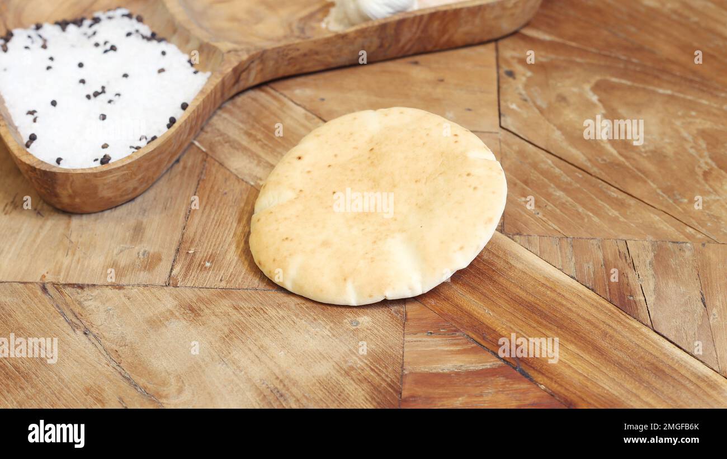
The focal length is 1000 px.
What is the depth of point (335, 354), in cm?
58.0
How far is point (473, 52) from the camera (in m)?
0.755
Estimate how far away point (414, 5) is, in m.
0.725
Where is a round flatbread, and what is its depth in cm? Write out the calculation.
Location: (377, 208)
Edges: (250, 247), (501, 169)
Size in the image = sqrt((501 - 250)^2 + (247 - 169)^2) = 263 px
Physical size ≈ 16.0 cm
Depth = focal length * physical size / size in the image = 1000 * 16.0 / 263 = 60.8 cm
